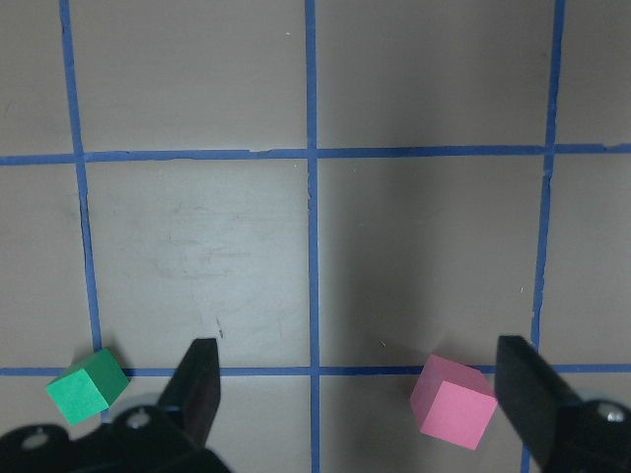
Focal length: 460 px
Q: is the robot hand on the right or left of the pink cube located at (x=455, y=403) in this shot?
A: left
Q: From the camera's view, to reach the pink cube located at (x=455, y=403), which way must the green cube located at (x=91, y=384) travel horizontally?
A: right
